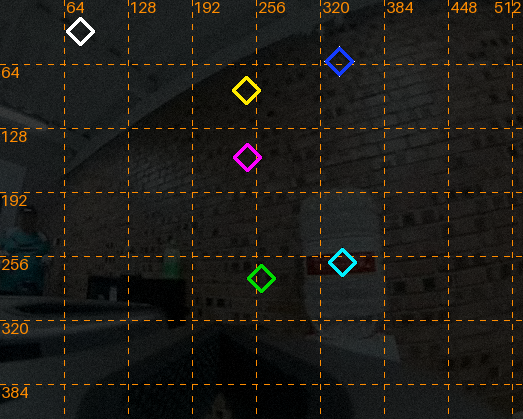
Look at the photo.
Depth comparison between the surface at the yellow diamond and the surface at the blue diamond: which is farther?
surface at the yellow diamond
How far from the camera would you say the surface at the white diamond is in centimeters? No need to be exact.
123
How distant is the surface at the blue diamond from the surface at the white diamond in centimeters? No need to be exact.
200
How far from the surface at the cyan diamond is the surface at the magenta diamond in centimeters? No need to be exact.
78
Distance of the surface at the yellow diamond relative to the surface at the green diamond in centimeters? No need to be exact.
108
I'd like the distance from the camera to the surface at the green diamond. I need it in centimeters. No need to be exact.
102
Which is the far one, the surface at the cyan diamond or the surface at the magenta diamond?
surface at the magenta diamond
